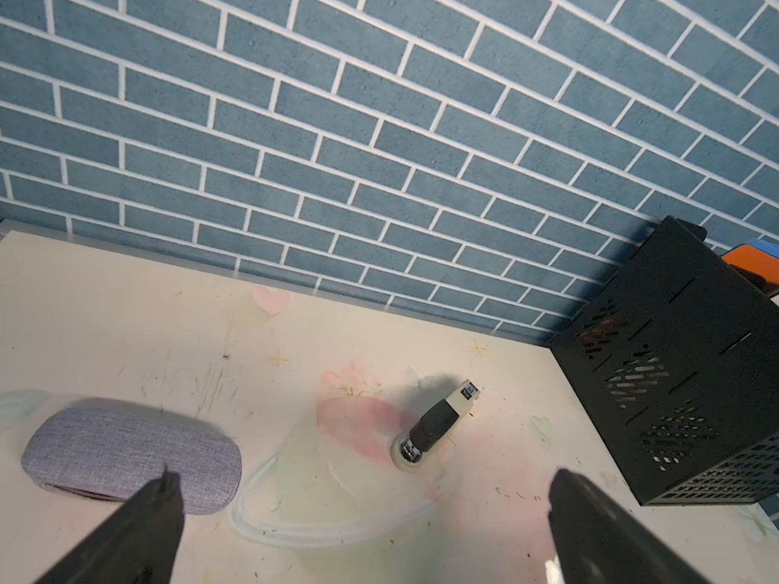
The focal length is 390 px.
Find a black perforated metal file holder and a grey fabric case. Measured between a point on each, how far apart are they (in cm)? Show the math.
Black perforated metal file holder: at (709, 388), depth ≈ 46.1 cm
Grey fabric case: at (94, 454), depth ≈ 31.1 cm
Offset in the image plane ≈ 62.1 cm
Depth offset = 46.1 − 31.1 = 15.0 cm
Straight-line distance = √(offset in the image plane² + depth offset²) = √(62.1² + 15.0²) = 63.9 cm
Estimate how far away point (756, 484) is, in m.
0.525
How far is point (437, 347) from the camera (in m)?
0.597
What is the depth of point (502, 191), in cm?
52.8
